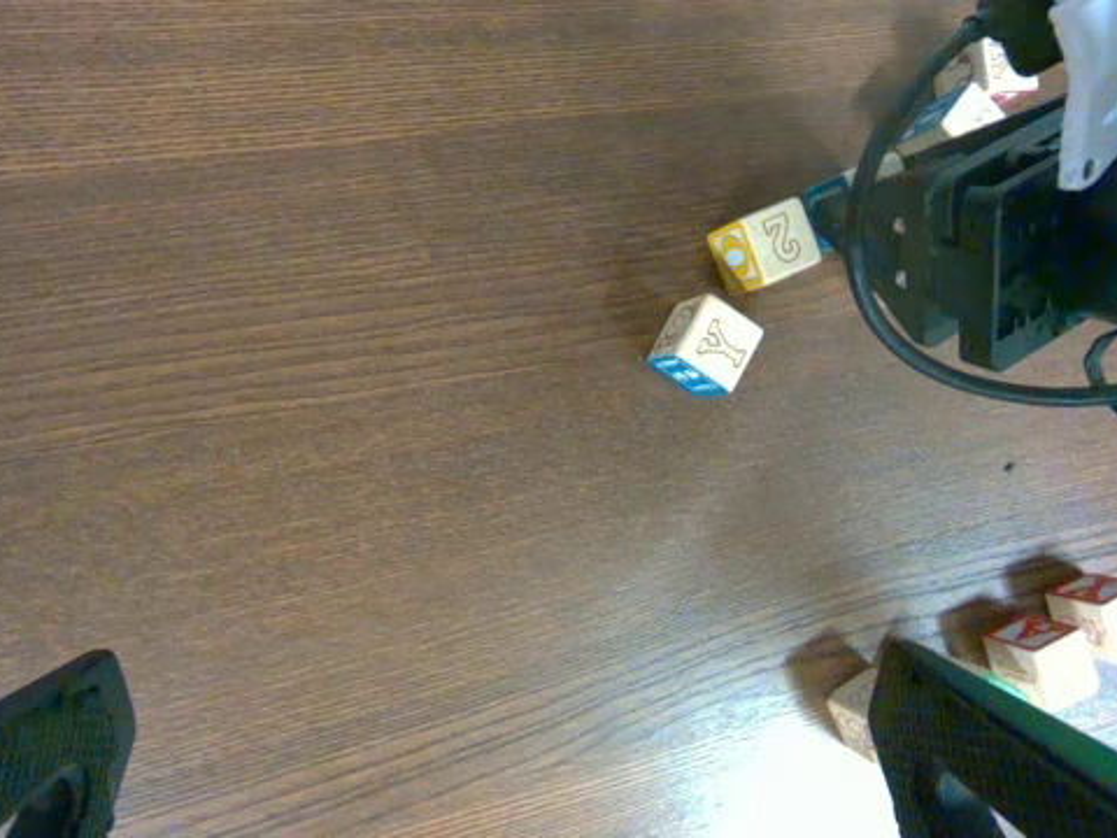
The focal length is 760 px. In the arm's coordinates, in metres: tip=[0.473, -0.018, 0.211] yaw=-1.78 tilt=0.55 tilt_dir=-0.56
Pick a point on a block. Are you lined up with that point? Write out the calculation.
Block: pixel (1101, 604)
Spot straight below the gripper: (391, 530)
Error right in the image ≈ 0.334 m
Error up in the image ≈ -0.035 m
Image right, in the arm's axes = (cos(yaw), sin(yaw)) = (cos(-1.78), sin(-1.78)) = (-0.208, -0.978)
Image up, in the arm's axes = (-sin(yaw), cos(yaw)) = (0.978, -0.208)
Move = error right · image right + error up · image up = 0.334 · (-0.208, -0.978) + (-0.035) · (0.978, -0.208) = (-0.104, -0.319) m
Goal = tip + move = (0.473, -0.018) + (-0.104, -0.319) = (0.369, -0.337) m
Length of the move = √((-0.104)² + (-0.319)²) = 0.336 m
Lined up (within 0.02 m)? 0.336 ≥ 0.02, so no
